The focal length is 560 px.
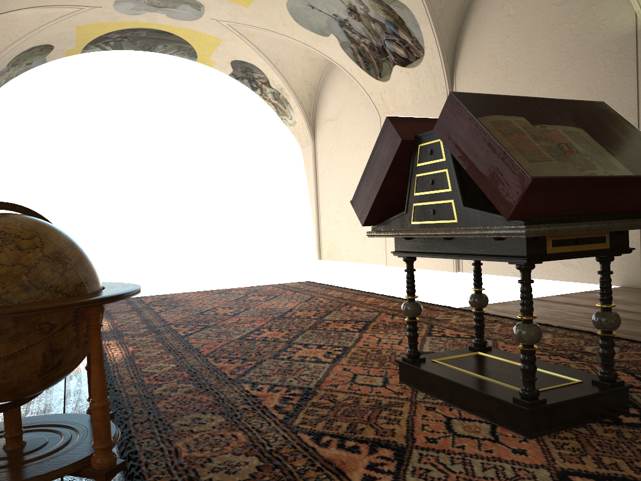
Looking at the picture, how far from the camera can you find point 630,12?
8.73 meters

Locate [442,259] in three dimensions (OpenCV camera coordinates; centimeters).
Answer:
(294, 19, 1342)

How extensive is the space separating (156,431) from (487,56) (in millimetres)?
10759

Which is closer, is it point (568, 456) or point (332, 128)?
point (568, 456)

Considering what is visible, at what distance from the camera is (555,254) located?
120 inches

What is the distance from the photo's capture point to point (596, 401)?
3.24m

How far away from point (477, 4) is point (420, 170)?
990 centimetres

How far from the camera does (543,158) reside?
9.25ft

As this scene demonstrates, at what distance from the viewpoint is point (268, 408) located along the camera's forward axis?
3.79 meters

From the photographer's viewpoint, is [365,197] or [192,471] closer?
[192,471]

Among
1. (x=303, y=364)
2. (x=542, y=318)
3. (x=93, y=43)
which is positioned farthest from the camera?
(x=93, y=43)

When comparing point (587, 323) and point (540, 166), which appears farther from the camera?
point (587, 323)

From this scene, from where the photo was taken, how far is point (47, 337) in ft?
7.97

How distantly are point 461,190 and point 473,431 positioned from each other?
4.59 feet

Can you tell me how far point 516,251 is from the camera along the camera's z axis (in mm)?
3054

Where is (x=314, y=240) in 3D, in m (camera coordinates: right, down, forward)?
(-0.22, -0.42, 20.37)

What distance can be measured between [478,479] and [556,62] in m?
9.43

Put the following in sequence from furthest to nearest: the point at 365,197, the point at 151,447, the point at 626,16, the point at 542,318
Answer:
the point at 626,16 → the point at 542,318 → the point at 365,197 → the point at 151,447

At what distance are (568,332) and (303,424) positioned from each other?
353cm

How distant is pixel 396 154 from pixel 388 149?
10cm

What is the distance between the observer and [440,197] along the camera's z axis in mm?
3446

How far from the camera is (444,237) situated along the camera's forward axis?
3.56m

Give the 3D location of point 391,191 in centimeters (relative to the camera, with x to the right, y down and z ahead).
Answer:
(51, -43, 398)
